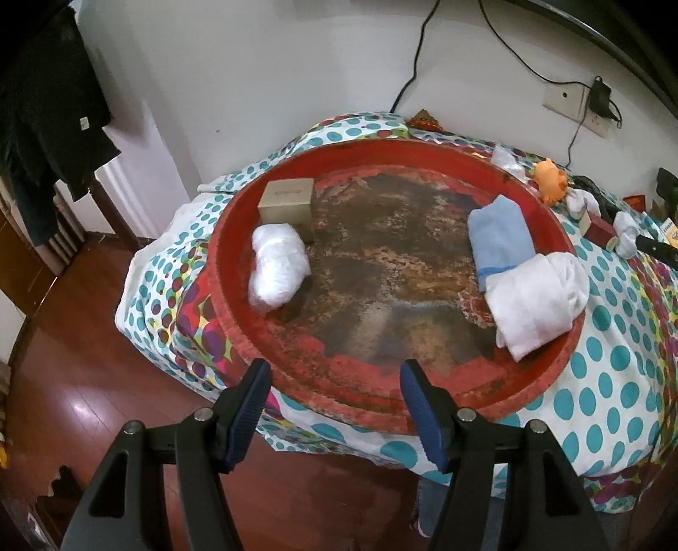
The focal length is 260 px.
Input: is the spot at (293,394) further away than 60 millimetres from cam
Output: yes
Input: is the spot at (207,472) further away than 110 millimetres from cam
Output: no
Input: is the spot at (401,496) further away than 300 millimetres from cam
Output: yes
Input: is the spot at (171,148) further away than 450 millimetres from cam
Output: yes
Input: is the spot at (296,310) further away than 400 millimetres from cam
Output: no
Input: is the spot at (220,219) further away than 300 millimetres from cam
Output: no
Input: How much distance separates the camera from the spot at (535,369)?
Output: about 126 millimetres
